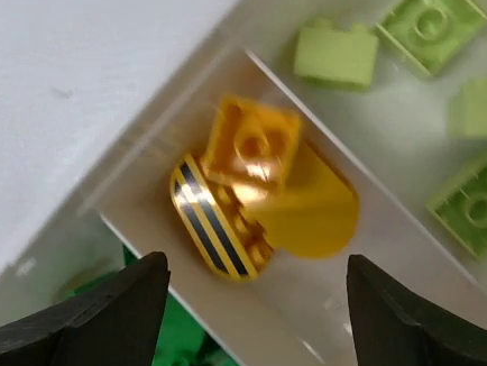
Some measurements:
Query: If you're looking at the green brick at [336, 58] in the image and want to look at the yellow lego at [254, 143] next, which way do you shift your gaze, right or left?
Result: left
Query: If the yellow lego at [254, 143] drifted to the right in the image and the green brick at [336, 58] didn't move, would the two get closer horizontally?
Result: yes
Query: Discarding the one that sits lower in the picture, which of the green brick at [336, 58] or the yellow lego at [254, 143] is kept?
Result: the green brick
